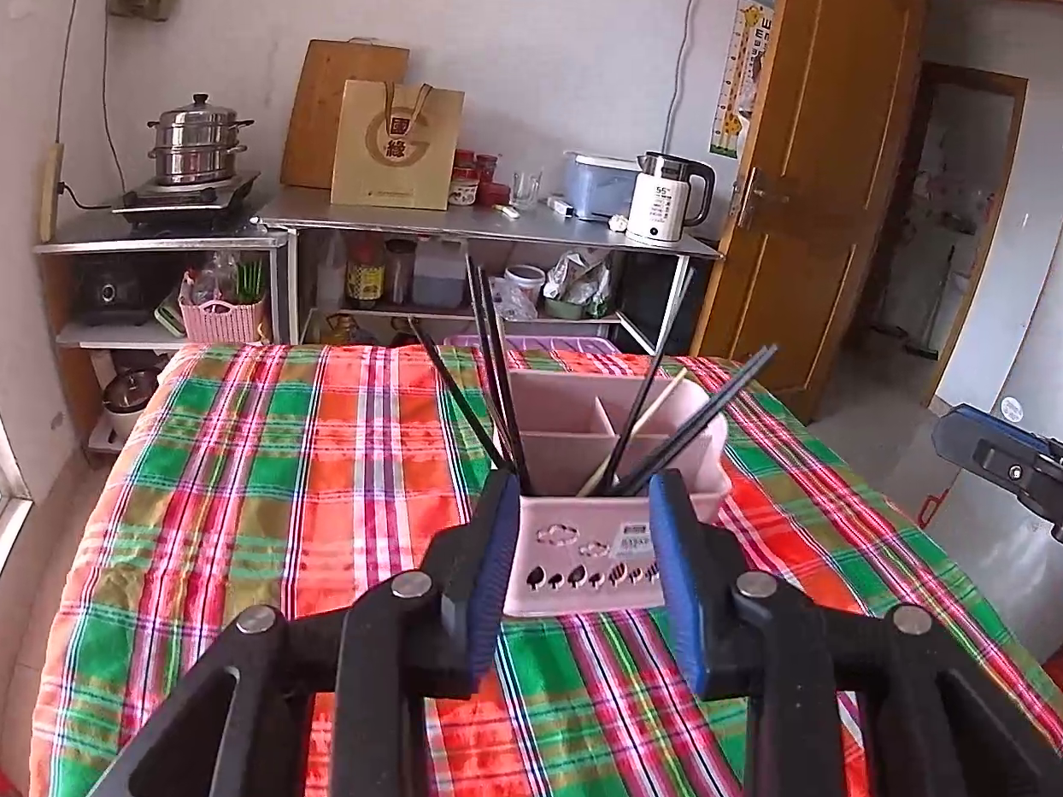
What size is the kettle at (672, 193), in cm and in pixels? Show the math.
Physical size ≈ 22.7 cm
Endpoints: (664, 242), (678, 157)
Size in the image = √((678 − 664)² + (242 − 157)²) = 86 px
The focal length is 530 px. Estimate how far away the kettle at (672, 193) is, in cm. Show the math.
Distance from the camera = focal length × physical size / size in the image = 530 × 22.7 / 86 = 139.9 cm
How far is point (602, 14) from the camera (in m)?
1.438
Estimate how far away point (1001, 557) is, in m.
0.806
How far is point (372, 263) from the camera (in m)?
1.415
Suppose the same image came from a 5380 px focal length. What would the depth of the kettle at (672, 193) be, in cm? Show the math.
Distance from the camera = focal length × physical size / size in the image = 5380 × 22.7 / 86 = 1420.1 cm
